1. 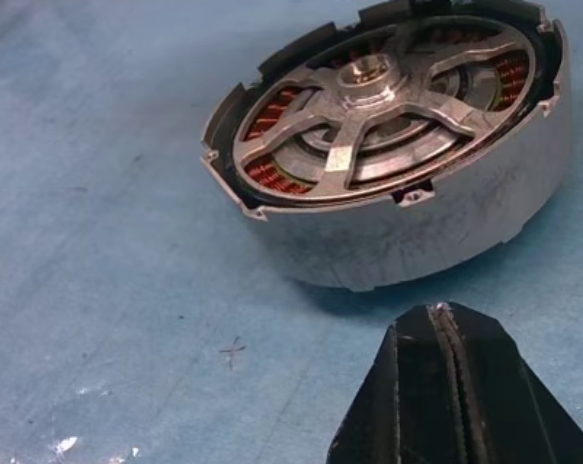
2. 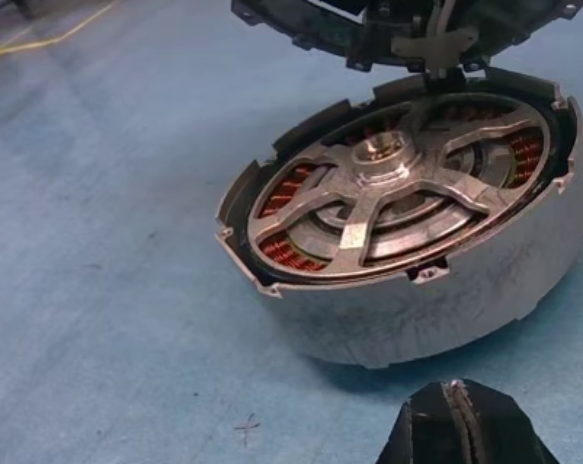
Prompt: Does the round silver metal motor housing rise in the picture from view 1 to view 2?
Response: no

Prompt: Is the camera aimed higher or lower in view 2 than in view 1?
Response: higher

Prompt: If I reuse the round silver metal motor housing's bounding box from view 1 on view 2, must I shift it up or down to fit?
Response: down

